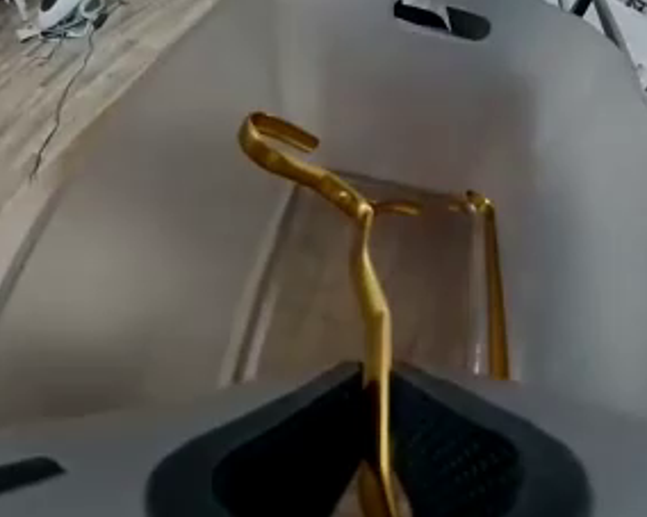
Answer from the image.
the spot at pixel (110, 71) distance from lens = 1.479m.
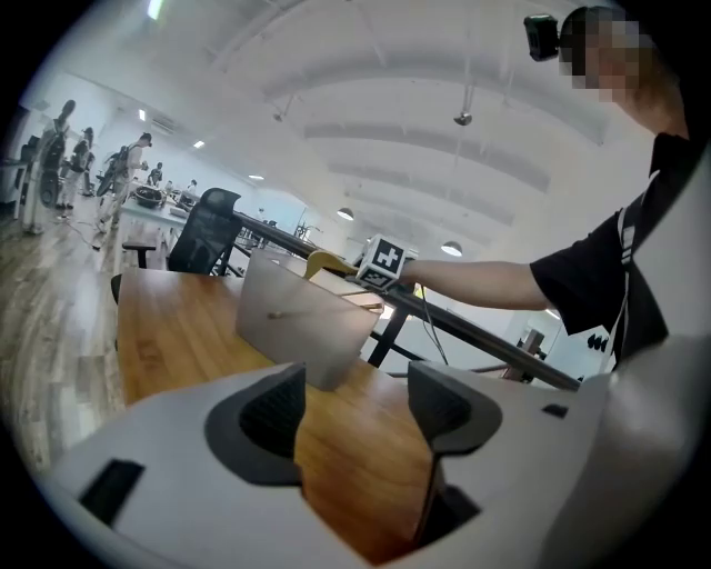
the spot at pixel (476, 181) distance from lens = 2.731m.
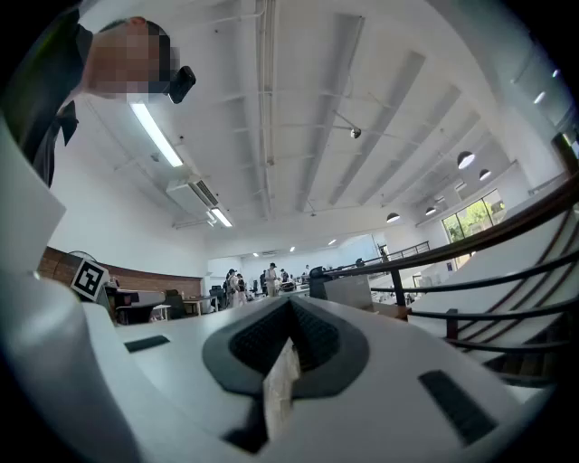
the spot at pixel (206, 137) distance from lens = 1.927m.
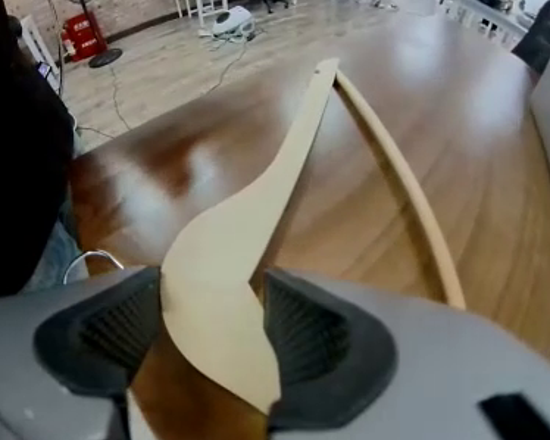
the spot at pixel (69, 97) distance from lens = 1.188m.
